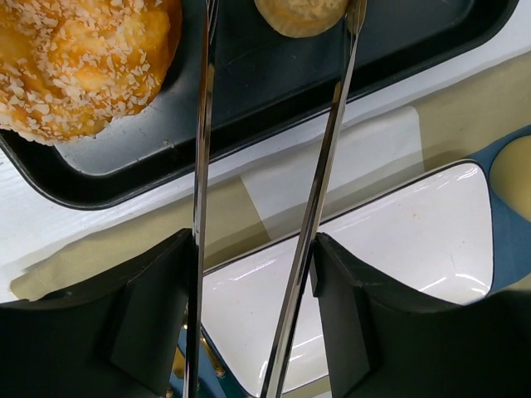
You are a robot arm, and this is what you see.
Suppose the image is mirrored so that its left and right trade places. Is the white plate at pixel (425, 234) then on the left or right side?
Left
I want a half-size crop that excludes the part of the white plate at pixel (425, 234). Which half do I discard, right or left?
Right
